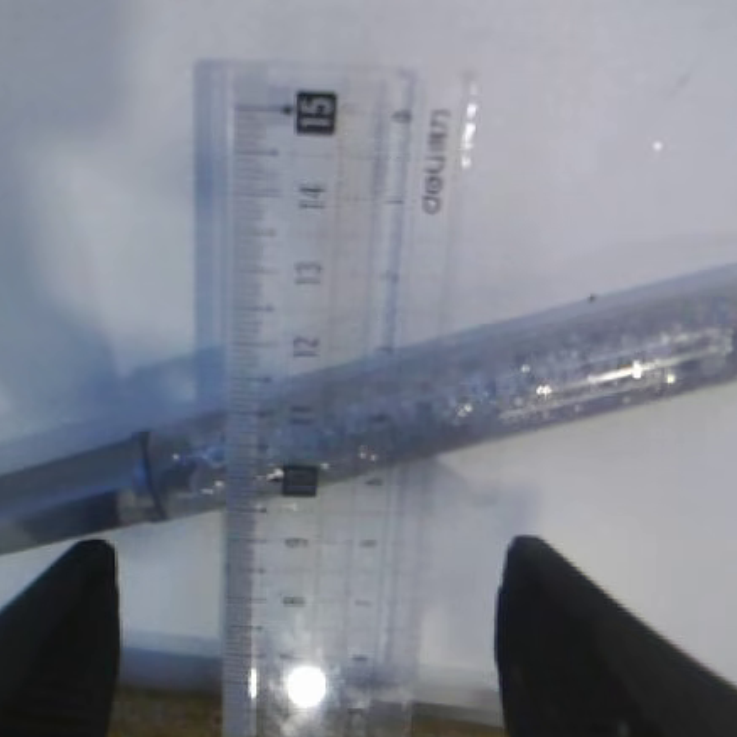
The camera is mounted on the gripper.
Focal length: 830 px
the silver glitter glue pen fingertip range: 7.0 centimeters
